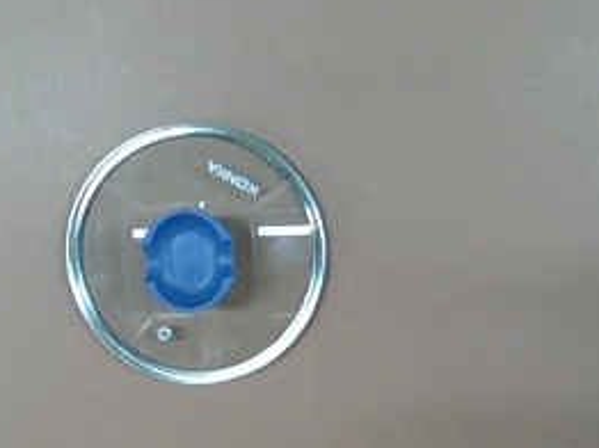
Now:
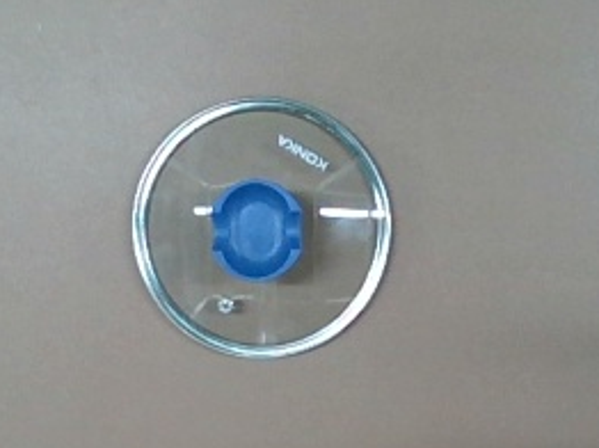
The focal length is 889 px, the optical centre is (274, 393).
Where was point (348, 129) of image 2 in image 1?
[279, 151]
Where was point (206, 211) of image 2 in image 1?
[142, 235]
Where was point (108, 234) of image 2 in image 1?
[42, 265]
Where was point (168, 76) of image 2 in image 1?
[94, 104]
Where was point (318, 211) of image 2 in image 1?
[255, 231]
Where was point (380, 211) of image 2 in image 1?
[315, 230]
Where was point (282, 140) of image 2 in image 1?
[212, 166]
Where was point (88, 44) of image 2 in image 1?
[11, 75]
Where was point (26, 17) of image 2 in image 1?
out of view
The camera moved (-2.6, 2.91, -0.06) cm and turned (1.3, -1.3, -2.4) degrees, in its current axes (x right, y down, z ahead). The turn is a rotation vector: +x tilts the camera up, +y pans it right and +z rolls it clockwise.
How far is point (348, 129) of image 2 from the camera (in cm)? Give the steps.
Match in image 1: (279, 151)
Lens distortion: small
With the camera's turn undone = (279, 151) rotated by (-1.3, 1.3, 2.4) degrees = (309, 173)
Disparity in y = 173 − 129 = 44 px
Pixels from centre = 173 − 393 = -220 px
Depth = (focal length × move down − pixels from centre × move ahead) ÷ disparity = (889 × 2.91 − (-220) × (-0.06)) ÷ 44 = (2586.99 − 13.2) ÷ 44 = 2573.79 ÷ 44 = 58.5 cm
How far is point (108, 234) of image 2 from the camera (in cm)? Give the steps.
Match in image 1: (42, 265)
Lens distortion: small
With the camera's turn undone = (42, 265) rotated by (-1.3, 1.3, 2.4) degrees = (69, 277)
Disparity in y = 277 − 234 = 43 px
Pixels from centre = 277 − 393 = -116 px
Depth = (focal length × move down − pixels from centre × move ahead) ÷ disparity = (889 × 2.91 − (-116) × (-0.06)) ÷ 43 = (2586.99 − 6.96) ÷ 43 = 2580.03 ÷ 43 = 60.0 cm
